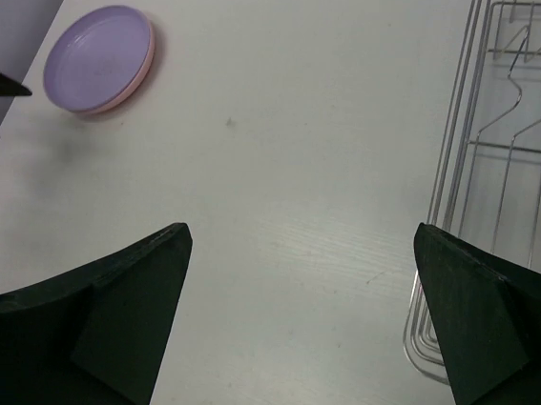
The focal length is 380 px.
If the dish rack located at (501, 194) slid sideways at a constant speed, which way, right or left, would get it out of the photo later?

left

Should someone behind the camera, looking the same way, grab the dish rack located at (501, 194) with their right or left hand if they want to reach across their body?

left

